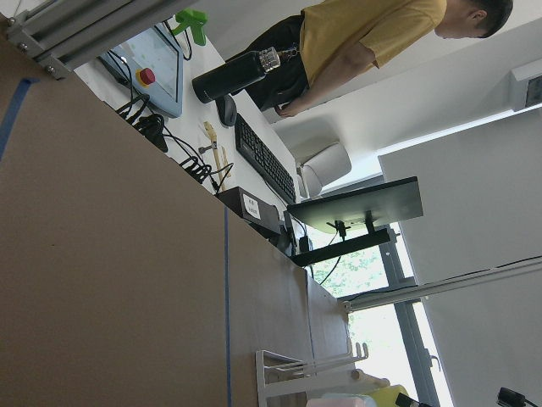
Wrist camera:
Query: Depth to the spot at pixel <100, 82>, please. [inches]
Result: around 26.5 inches
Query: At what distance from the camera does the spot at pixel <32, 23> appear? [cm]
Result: around 38.1 centimetres
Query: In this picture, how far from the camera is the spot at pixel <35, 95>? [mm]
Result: around 408 millimetres
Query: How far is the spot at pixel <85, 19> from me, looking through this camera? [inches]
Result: around 15.0 inches
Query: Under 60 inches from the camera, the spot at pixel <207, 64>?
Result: yep
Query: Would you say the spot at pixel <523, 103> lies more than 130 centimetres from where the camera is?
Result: yep
